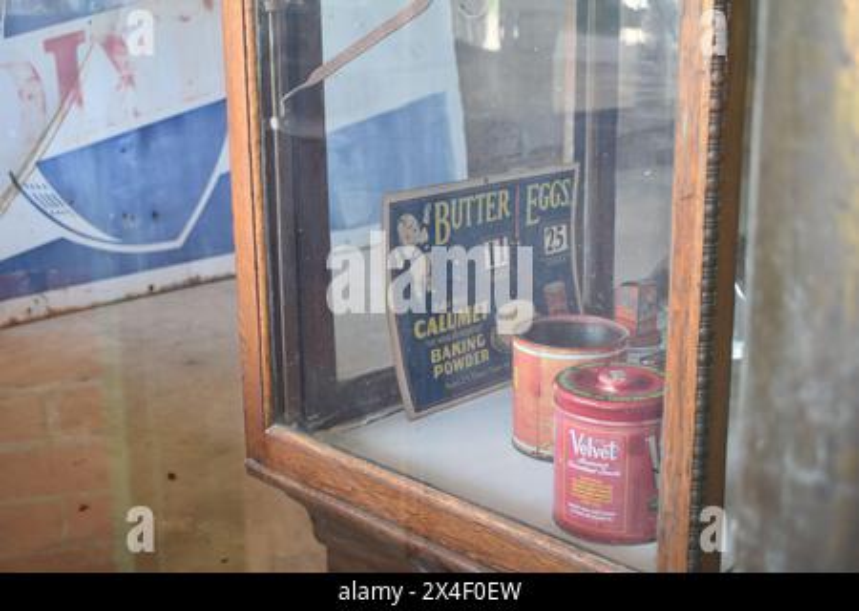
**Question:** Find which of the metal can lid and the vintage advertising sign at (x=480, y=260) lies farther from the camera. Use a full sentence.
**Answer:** As for the metal can lid and the vintage advertising sign at (x=480, y=260), the farther away is the vintage advertising sign.

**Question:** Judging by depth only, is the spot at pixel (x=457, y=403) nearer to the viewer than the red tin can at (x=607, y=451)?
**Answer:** nope

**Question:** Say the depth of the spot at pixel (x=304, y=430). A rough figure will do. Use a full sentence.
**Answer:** The spot at pixel (x=304, y=430) has a depth from the camera of 169 centimeters.

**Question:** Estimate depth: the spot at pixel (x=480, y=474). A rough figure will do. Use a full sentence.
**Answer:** The camera is separated from the spot at pixel (x=480, y=474) by 158 centimeters.

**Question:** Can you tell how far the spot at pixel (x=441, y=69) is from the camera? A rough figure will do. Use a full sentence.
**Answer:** The range from the camera to the spot at pixel (x=441, y=69) is 186 centimeters.

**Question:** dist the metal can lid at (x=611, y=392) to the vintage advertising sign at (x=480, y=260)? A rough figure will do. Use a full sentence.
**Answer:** Going straight from the metal can lid at (x=611, y=392) to the vintage advertising sign at (x=480, y=260) covers 34 centimeters.

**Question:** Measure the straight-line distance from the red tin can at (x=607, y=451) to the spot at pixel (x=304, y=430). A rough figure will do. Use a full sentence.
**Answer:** The distance of the red tin can at (x=607, y=451) from the spot at pixel (x=304, y=430) is about 38 centimeters.

